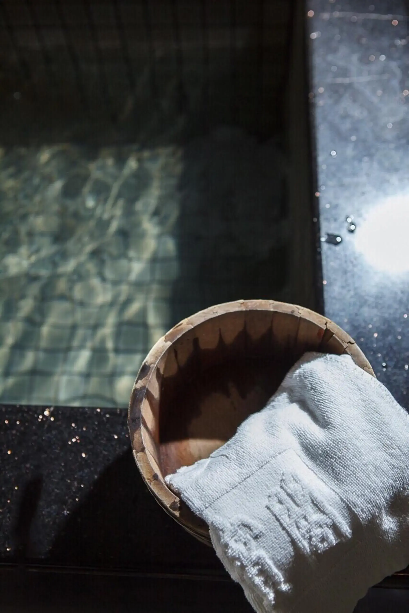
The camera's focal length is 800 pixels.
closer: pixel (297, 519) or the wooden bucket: pixel (297, 519)
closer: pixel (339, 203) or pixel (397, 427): pixel (397, 427)
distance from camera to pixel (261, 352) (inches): 30.1
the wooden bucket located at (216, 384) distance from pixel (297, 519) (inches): 7.8
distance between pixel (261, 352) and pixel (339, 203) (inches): 9.2
